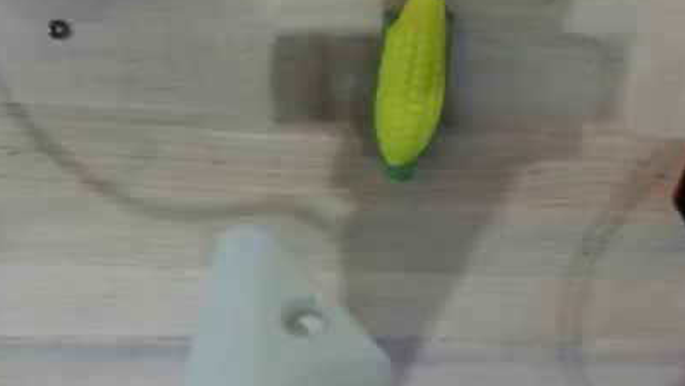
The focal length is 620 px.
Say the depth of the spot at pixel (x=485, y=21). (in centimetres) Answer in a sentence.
The spot at pixel (x=485, y=21) lies at roughly 32.1cm from the camera.
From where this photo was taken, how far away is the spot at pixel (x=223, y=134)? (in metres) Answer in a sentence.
The range from the camera to the spot at pixel (x=223, y=134) is 0.333m.
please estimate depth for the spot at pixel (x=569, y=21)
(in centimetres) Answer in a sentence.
The estimated depth of the spot at pixel (x=569, y=21) from the camera is 32.2cm.
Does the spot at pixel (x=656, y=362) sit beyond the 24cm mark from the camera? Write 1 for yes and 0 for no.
1
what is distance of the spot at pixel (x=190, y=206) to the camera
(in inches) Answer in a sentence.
Seen from the camera, the spot at pixel (x=190, y=206) lies at a depth of 13.5in.
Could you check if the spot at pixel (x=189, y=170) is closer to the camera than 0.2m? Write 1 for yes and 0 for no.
0
